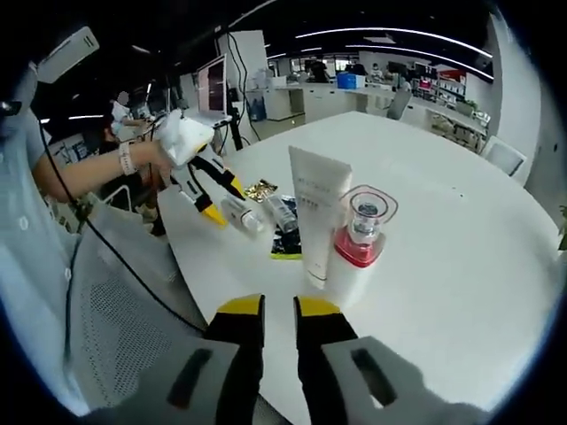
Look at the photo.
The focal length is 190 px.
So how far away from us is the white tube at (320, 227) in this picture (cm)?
About 16.5 cm from the camera.
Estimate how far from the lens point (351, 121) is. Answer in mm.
Close to 808 mm.
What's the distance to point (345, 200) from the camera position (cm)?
I'd say 13.3 cm.
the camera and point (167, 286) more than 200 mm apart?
yes
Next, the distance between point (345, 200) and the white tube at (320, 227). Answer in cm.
That's roughly 4.1 cm.
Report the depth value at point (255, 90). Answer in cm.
340.3 cm or so.
